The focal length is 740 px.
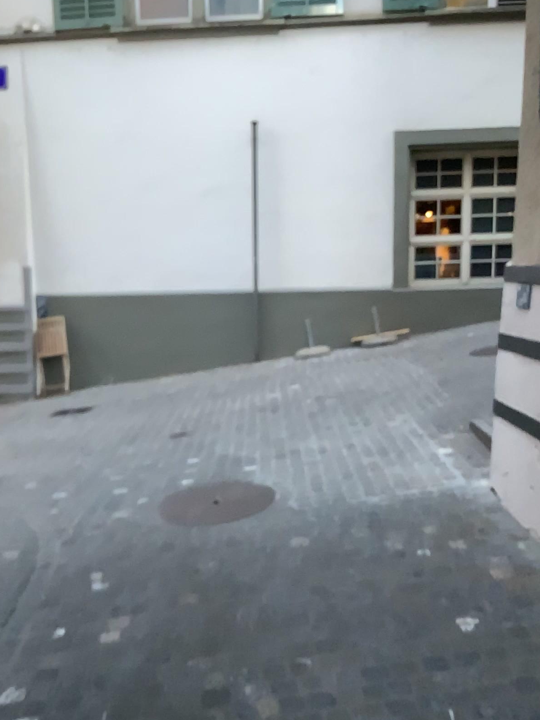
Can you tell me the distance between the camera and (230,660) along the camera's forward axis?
8.62 feet

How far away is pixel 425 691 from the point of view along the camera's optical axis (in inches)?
92.8

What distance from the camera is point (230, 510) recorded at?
4202 millimetres

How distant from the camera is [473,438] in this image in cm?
501

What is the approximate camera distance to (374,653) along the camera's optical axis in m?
2.59

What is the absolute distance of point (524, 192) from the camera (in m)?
3.48

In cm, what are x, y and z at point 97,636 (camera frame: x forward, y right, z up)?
(288, -68, -109)

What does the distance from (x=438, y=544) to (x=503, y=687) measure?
110 centimetres

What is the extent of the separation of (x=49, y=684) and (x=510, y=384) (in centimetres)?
249

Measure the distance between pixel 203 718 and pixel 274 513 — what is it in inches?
70.2

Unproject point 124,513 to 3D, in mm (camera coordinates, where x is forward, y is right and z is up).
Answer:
(4359, -867, -918)

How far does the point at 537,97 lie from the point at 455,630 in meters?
2.32

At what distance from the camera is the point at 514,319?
3647 millimetres

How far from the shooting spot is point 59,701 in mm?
2462

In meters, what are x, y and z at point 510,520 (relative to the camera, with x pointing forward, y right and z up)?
(3.58, 1.16, -0.78)

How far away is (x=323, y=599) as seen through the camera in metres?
3.02
